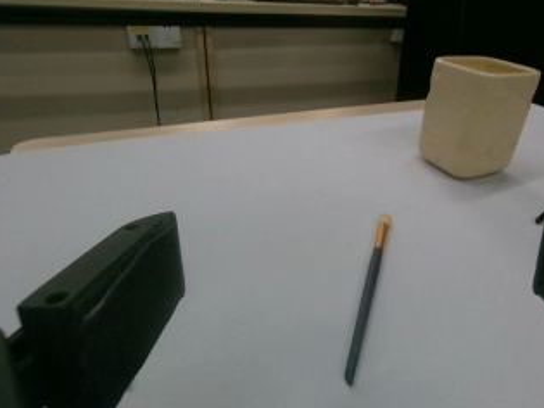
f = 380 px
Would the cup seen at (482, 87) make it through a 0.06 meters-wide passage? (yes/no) No
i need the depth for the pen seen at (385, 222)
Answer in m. 0.304 meters
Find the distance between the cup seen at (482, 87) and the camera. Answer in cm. 34.3 centimeters
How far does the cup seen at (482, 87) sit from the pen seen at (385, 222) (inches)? 6.3 inches
